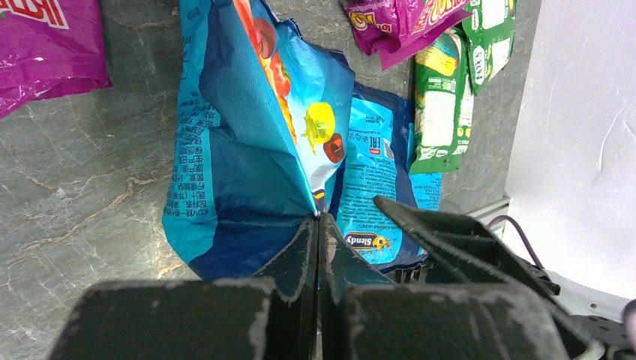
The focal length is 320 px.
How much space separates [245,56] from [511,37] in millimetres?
459

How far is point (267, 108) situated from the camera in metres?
0.13

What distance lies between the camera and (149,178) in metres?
0.20

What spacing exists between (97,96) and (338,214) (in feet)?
0.61

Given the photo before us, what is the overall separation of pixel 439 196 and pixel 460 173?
0.14m

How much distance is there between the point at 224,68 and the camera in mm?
135

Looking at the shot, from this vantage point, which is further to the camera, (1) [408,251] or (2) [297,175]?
(1) [408,251]

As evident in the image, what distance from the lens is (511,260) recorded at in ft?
0.62

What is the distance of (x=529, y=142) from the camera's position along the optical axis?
0.65 meters

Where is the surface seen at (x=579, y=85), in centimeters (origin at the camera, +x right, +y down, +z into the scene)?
(46.5, -17.4, 58.2)

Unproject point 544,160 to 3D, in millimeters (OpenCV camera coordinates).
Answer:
(438, -40, 635)

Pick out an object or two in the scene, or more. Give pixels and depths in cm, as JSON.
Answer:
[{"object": "grey marbled tabletop", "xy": [82, 187], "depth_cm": 17.9}, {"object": "large blue bag", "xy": [247, 135], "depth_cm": 13.5}]

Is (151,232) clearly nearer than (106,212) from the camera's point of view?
No

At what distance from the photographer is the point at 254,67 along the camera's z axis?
0.429 feet

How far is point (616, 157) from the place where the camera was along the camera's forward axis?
0.56 metres

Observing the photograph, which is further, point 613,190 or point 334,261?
point 613,190

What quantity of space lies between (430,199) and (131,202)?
0.29 metres

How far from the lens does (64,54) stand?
127 millimetres
